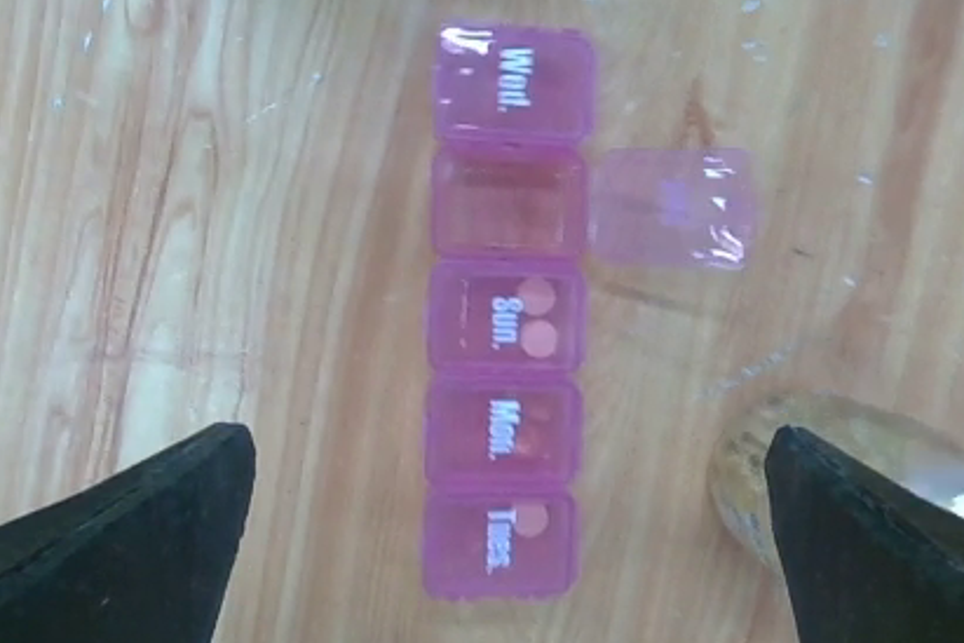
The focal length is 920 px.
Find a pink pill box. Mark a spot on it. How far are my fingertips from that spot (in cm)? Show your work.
Where the fingertips would meet: pixel (507, 452), depth ≈ 14.9 cm
Pink pill box: pixel (493, 547), depth ≈ 23.0 cm
Ahead = object depth - fingertip depth = 23.0 - 14.9 = 8.1 cm
Right of the fingertips ≈ -0.7 cm
Down from the fingertips ≈ 3.5 cm
Distance = sqrt(ahead^2 + right^2 + down^2) = sqrt(8.1^2 + (-0.7)^2 + 3.5^2) = 8.9 cm
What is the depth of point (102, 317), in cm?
23.2
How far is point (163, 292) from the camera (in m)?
0.234
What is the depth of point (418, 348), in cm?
24.5
